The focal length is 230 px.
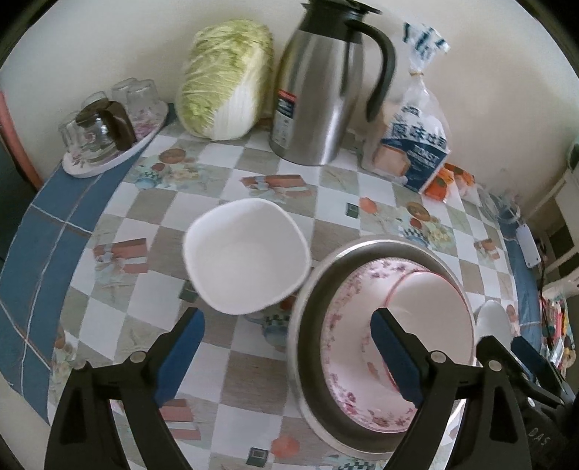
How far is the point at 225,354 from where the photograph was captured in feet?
0.672

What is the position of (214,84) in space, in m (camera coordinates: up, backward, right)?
(0.208, -0.250, -0.101)

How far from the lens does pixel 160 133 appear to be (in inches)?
14.28

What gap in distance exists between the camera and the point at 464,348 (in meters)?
0.146

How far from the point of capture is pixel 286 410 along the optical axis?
0.597ft

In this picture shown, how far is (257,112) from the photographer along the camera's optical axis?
13.16 inches

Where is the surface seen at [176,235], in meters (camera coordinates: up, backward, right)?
(0.002, -0.266, -0.145)

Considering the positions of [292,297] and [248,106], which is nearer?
[292,297]

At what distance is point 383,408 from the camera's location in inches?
6.26

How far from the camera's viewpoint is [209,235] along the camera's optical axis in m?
0.227

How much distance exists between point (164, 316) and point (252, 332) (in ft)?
0.332

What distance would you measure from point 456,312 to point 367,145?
29.8 cm

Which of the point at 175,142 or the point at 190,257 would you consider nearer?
the point at 190,257

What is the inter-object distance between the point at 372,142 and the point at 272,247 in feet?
0.811

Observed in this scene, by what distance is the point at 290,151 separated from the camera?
35.0 centimetres

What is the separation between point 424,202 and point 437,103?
0.185 meters

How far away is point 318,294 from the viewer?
0.193 meters

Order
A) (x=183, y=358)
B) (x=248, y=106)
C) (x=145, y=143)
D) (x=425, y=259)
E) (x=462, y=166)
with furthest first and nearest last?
(x=462, y=166) > (x=145, y=143) > (x=248, y=106) > (x=425, y=259) > (x=183, y=358)

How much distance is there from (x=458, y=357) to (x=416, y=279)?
0.094m

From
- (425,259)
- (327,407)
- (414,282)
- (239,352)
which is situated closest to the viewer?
(327,407)

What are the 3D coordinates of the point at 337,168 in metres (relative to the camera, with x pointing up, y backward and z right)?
(0.115, -0.373, 0.082)

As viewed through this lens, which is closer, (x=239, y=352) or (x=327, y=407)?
(x=327, y=407)

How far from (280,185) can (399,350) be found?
28.7 cm
